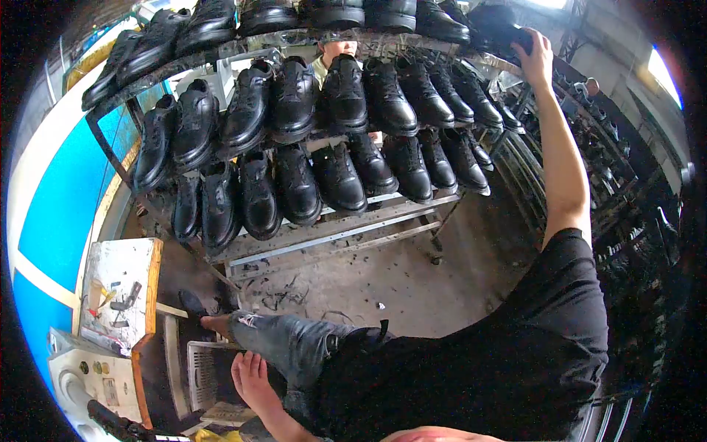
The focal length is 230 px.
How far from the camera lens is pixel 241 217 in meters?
0.534

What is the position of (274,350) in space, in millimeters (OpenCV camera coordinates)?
(-233, 376, 554)

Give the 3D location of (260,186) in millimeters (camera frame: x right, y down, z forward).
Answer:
(-247, -96, 557)

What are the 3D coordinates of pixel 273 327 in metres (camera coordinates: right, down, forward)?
(-0.230, 0.302, 0.568)

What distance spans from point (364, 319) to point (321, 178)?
865mm

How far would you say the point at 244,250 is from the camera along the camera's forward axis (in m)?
0.970

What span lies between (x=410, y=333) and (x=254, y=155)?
1.163 meters

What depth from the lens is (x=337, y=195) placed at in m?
0.617

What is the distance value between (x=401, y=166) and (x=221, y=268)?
94.4 centimetres

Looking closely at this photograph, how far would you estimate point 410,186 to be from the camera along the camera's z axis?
651 millimetres

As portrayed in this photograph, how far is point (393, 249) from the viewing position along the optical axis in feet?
4.535

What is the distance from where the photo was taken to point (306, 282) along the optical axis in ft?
4.103

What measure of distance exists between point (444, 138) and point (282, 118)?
593 millimetres

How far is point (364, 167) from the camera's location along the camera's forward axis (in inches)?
24.97

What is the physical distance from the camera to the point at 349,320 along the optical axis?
115.5cm

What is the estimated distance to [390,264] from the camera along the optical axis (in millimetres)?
1351
